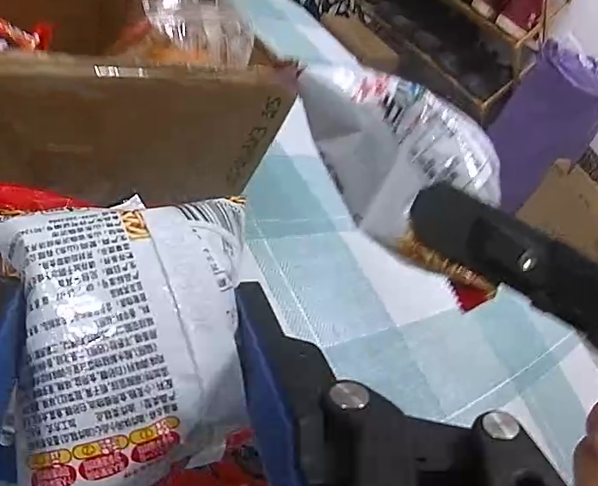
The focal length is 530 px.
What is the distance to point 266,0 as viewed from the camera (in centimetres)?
65.0

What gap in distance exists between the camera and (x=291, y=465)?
79mm

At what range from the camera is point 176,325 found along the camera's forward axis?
0.117 m

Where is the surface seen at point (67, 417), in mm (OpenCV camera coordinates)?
(-45, 38, 99)

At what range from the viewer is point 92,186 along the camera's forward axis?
0.209 metres

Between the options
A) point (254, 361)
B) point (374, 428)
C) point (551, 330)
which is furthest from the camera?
point (551, 330)

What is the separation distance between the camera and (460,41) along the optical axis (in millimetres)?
1772

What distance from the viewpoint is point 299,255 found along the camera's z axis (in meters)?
0.333

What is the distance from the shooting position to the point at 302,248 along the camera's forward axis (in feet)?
1.114

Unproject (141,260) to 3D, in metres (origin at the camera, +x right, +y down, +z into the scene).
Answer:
(-0.036, 0.004, 0.120)

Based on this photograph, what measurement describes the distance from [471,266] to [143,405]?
12.8cm

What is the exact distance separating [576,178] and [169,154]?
144.2 centimetres

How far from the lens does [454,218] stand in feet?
0.614

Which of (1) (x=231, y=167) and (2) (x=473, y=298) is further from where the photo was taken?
(1) (x=231, y=167)

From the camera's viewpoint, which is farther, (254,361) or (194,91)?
(194,91)

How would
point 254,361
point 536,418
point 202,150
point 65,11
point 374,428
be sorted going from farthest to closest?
point 536,418 > point 65,11 > point 202,150 > point 254,361 > point 374,428

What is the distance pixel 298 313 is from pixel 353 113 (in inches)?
5.57

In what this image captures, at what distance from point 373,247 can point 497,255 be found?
200 millimetres

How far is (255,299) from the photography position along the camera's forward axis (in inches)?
4.84

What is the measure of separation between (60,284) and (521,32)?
1.756 metres

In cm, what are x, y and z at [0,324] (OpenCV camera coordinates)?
(-5.5, 1.7, 8.9)

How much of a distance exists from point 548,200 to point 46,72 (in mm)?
1511
